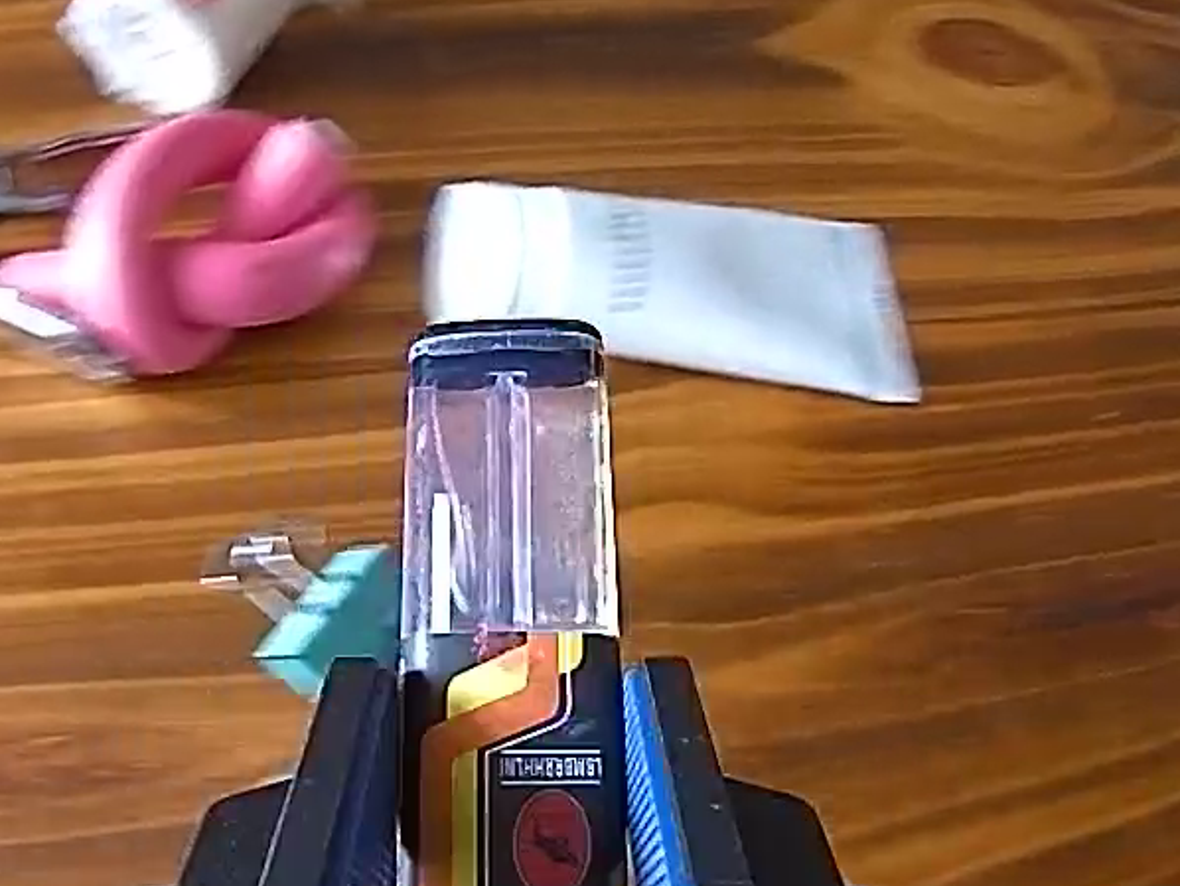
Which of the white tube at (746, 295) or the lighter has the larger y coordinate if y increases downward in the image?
the lighter
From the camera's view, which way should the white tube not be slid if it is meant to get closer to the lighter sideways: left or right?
right
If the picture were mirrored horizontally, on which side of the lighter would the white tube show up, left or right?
left
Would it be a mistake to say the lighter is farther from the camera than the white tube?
yes
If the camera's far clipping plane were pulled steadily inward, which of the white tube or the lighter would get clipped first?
the white tube
